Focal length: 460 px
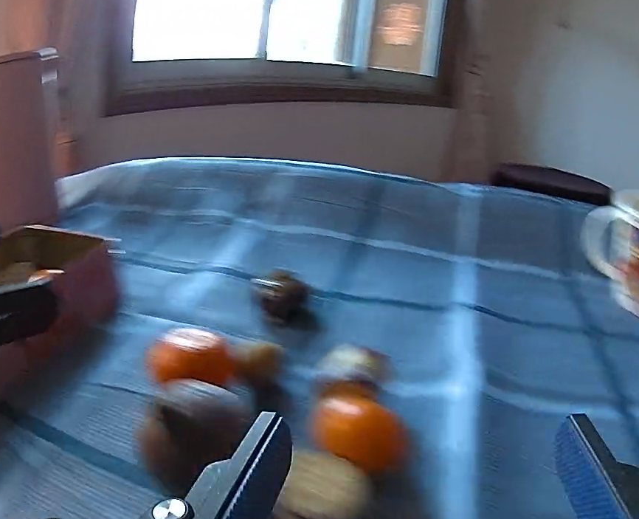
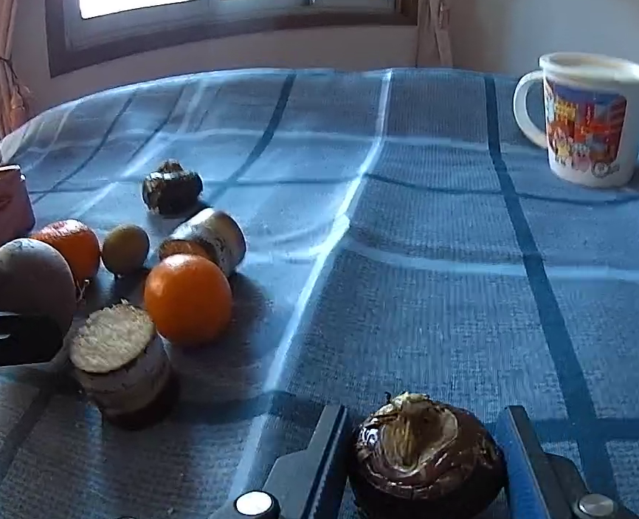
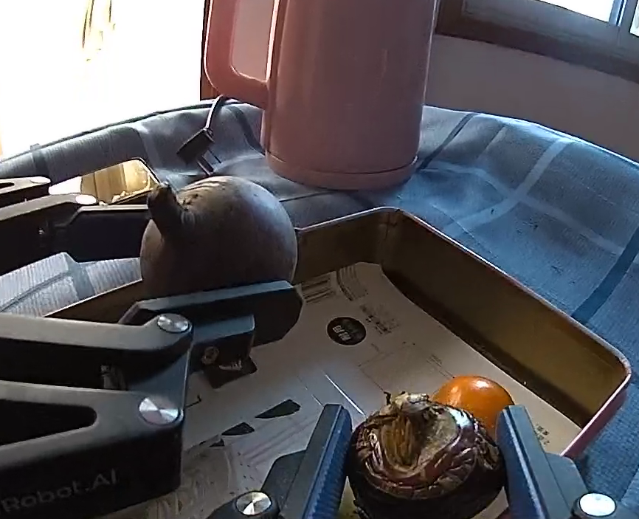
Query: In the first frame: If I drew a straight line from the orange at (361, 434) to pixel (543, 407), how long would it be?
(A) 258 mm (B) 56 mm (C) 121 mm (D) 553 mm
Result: (C)
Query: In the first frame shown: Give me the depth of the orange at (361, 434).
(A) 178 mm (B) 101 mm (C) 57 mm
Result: (A)
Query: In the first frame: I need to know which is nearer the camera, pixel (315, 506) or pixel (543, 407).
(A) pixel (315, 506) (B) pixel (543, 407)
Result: (A)
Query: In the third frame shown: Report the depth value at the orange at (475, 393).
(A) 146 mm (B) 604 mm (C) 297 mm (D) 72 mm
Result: (A)
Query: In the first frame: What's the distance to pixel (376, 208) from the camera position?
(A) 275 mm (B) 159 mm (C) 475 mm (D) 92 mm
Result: (C)
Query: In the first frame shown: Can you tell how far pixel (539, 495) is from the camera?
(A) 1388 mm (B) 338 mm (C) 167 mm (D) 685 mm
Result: (C)
